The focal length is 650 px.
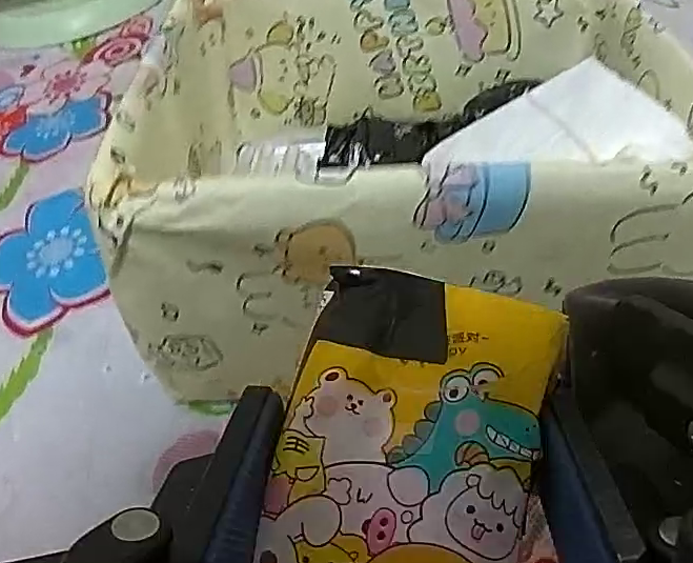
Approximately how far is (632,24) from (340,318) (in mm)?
191

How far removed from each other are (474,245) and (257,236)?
0.181 ft

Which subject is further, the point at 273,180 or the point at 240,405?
the point at 273,180

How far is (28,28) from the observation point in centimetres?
44.6

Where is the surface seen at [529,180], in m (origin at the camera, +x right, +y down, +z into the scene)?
(0.044, -0.024, 0.150)

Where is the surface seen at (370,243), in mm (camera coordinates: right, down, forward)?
(6, -9, 160)

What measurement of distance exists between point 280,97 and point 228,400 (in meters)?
0.143

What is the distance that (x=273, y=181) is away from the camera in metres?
0.151

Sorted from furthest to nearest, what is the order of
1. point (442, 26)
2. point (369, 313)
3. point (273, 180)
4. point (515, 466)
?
point (442, 26) > point (273, 180) > point (369, 313) > point (515, 466)

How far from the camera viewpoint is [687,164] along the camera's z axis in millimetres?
152

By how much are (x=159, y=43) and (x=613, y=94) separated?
6.28 inches

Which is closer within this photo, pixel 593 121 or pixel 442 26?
pixel 593 121

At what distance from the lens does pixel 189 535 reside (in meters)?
0.080

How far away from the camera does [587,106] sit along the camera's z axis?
203 millimetres

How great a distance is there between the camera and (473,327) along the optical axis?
11.4 cm

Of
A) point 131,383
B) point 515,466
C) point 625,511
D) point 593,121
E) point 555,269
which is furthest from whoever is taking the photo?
point 131,383

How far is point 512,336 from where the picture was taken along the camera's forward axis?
0.112 m

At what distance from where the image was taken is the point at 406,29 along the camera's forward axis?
26.8 cm

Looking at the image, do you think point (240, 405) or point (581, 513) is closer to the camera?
point (581, 513)

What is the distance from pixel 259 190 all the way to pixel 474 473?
0.083m

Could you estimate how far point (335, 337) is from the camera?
12.0 centimetres

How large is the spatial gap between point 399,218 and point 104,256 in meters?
0.078

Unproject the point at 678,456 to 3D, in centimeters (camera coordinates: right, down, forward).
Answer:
(5.0, 2.8, 8.7)
